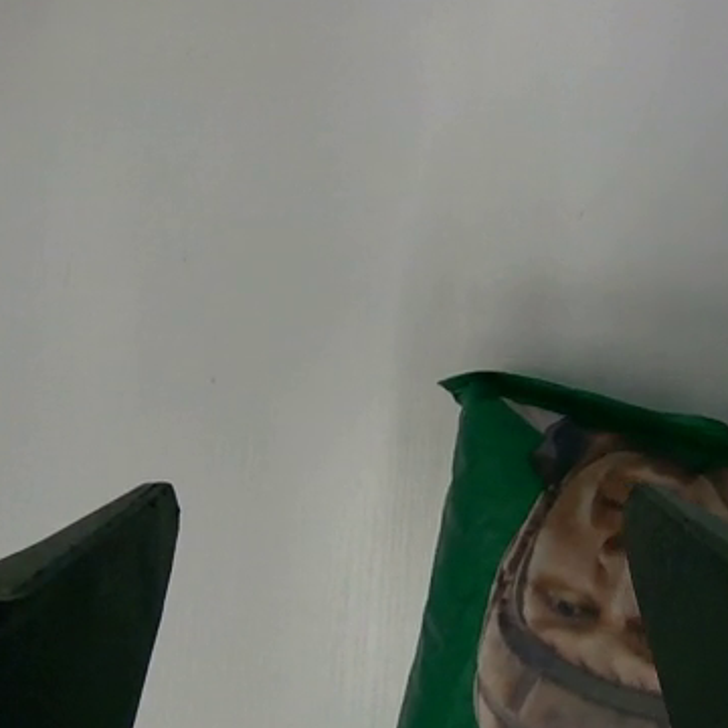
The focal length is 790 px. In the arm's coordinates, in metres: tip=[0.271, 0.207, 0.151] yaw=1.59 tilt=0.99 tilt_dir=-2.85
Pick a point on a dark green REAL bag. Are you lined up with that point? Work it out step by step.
Dark green REAL bag: pixel (561, 714)
Where the gripper would land if it went straight down: (517, 484)
Offset right in the image ~ 0.014 m
Offset up in the image ~ -0.062 m
Image right, in the arm's axes = (cos(yaw), sin(yaw)) = (cos(1.59), sin(1.59)) = (-0.019, 1.000)
Image up, in the arm's axes = (-sin(yaw), cos(yaw)) = (-1.000, -0.019)
Move = offset right * image right + offset up * image up = 0.014 * (-0.019, 1.000) + (-0.062) * (-1.000, -0.019) = (0.062, 0.015) m
Goal = tip + move = (0.271, 0.207) + (0.062, 0.015) = (0.333, 0.222) m
Length of the move = sqrt(0.062**2 + 0.015**2) = 0.064 m
Lined up (within 0.02 m)? 0.064 >= 0.02, so no
